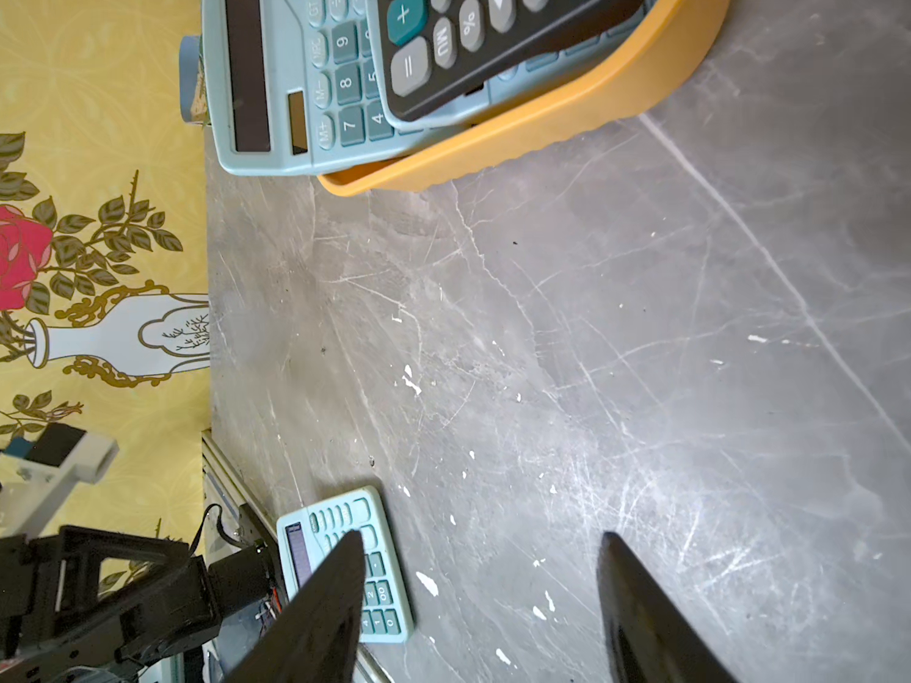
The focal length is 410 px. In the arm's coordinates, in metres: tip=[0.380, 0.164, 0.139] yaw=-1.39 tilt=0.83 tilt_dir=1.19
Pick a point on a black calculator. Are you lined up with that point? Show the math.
Black calculator: at (475, 10)
Where the gripper would land if lowered vertically: (671, 420)
Gap right in the picture ~ -0.050 m
Gap up in the picture ~ 0.158 m
Picture right, in the arm's axes = (cos(yaw), sin(yaw)) = (cos(-1.39), sin(-1.39)) = (0.180, -0.984)
Picture up, in the arm's axes = (-sin(yaw), cos(yaw)) = (0.984, 0.180)
Move = gap right * picture right + gap up * picture up = -0.050 * (0.180, -0.984) + 0.158 * (0.984, 0.180) = (0.146, 0.078) m
New position = tip + move = (0.380, 0.164) + (0.146, 0.078) = (0.526, 0.242) m
Distance to move = sqrt(0.146**2 + 0.078**2) = 0.166 m
Lined up (within 0.02 m)? 0.166 >= 0.02, so no
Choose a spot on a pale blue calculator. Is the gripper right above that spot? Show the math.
Pale blue calculator: at (309, 528)
Where the gripper would land if lowered vertically: (671, 420)
Gap right in the picture ~ -0.325 m
Gap up in the picture ~ -0.164 m
Picture right, in the arm's axes = (cos(yaw), sin(yaw)) = (cos(-1.39), sin(-1.39)) = (0.180, -0.984)
Picture up, in the arm's axes = (-sin(yaw), cos(yaw)) = (0.984, 0.180)
Move = gap right * picture right + gap up * picture up = -0.325 * (0.180, -0.984) + (-0.164) * (0.984, 0.180) = (-0.220, 0.290) m
New position = tip + move = (0.380, 0.164) + (-0.220, 0.290) = (0.160, 0.454) m
Distance to move = sqrt((-0.220)**2 + 0.290**2) = 0.364 m
Lined up (within 0.02 m)? 0.364 >= 0.02, so no
